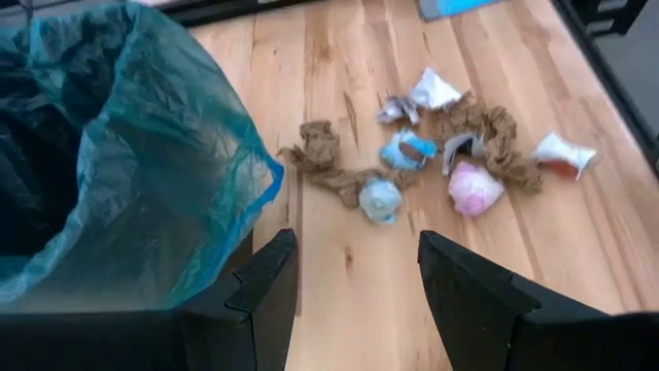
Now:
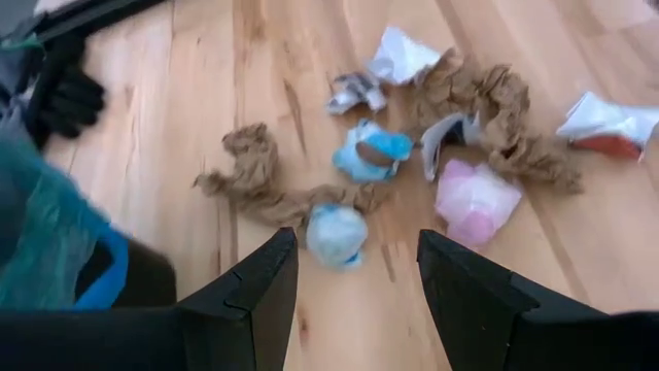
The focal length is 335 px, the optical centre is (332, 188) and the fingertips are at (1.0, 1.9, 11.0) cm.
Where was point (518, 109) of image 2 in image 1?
[508, 136]
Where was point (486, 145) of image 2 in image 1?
[486, 153]
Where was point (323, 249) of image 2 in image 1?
[372, 206]
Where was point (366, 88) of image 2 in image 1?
[408, 107]
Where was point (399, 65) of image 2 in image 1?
[432, 96]
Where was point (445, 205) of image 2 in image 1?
[454, 189]
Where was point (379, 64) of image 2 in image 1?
[418, 93]
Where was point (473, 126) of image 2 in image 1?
[478, 142]
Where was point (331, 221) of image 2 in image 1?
[379, 188]
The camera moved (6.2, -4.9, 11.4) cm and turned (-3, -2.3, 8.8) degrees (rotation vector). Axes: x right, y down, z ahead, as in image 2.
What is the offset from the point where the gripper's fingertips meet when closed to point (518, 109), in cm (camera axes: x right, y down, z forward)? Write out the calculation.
Match in image 1: (508, 136)
Lens distortion: small
With the camera's turn undone = (508, 136) rotated by (3, 2.3, -8.8) degrees = (516, 88)
Shift in y = 88 - 109 = -21 px
Pixels from centre = 88 - 188 = -100 px
Depth = (focal length · move down - pixels from centre · move ahead) / shift = (335 · (-4.9) - (-100) · 11.4) / (-21) = (-1641.5 - (-1140)) / (-21) = -501.5 / (-21) = 23.9 cm
Right of the camera ≈ 13.5 cm
Down from the camera ≈ -5.7 cm
From the fingertips = (right, down, depth) - fingertips = (13.5, -5.7, 23.9) - (1.0, 1.9, 11.0) = (12.5, -7.6, 12.9) cm
If I closed now, would that point be between the fingertips? no
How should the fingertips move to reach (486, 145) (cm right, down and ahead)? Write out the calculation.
Match in image 1: (486, 153)
Lens distortion: small
With the camera's turn undone = (486, 153) rotated by (3, 2.3, -8.8) degrees = (495, 109)
Shift in y = 109 - 145 = -36 px
Pixels from centre = 109 - 188 = -79 px
Depth = (focal length · move down - pixels from centre · move ahead) / shift = (335 · (-4.9) - (-79) · 11.4) / (-36) = (-1641.5 - (-900.6)) / (-36) = -740.9 / (-36) = 20.6 cm
Right of the camera = (x - centre x) · depth / focal length = (486 - 332) · 20.6 / 335 = 9.5 cm
Down from the camera = (y - centre y) · depth / focal length = (145 - 188) · 20.6 / 335 = -2.6 cm
From the fingertips = (right, down, depth) - fingertips = (9.5, -2.6, 20.6) - (1.0, 1.9, 11.0) = (8.5, -4.5, 9.6) cm
If I closed now, would that point be between the fingertips? no
